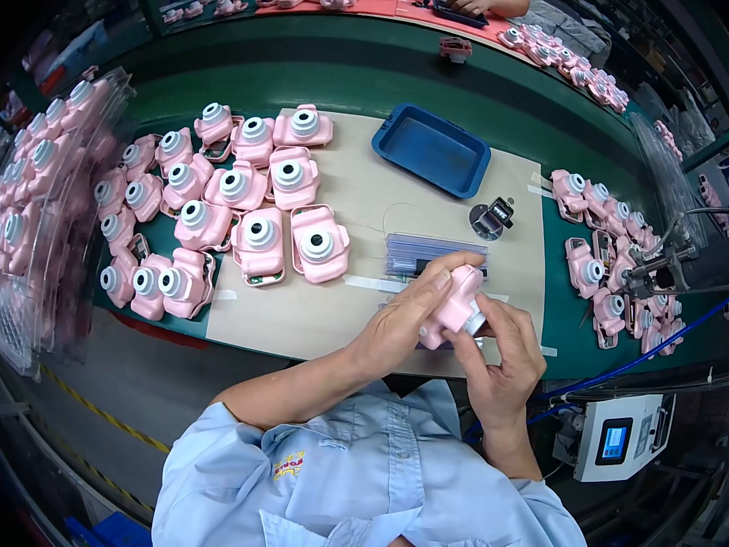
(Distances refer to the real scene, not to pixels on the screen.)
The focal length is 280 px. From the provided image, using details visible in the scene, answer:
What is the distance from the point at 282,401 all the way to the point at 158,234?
28.8 centimetres

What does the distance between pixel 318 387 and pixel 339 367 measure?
0.032 metres

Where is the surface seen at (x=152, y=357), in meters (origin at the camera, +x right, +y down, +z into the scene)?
(-0.898, 0.335, 0.888)

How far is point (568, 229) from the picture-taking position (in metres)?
0.374

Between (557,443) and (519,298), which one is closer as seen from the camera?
(519,298)

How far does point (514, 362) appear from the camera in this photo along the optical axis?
7.36 inches

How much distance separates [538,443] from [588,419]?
0.668ft

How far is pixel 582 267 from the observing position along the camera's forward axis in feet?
1.092

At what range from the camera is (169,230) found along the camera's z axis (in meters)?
0.313

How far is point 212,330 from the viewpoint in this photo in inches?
12.07

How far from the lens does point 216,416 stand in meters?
0.238

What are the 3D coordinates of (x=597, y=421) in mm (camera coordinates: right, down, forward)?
(502, 318, 382)

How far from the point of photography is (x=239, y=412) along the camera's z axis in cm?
25.1

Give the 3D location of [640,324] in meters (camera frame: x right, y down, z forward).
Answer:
(0.518, 0.089, 0.325)

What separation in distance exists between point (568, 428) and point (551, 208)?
0.599 m

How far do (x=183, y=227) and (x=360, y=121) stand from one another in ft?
0.945

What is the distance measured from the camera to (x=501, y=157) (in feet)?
1.280

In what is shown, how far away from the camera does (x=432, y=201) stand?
0.363m

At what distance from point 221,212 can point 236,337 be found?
0.152 meters
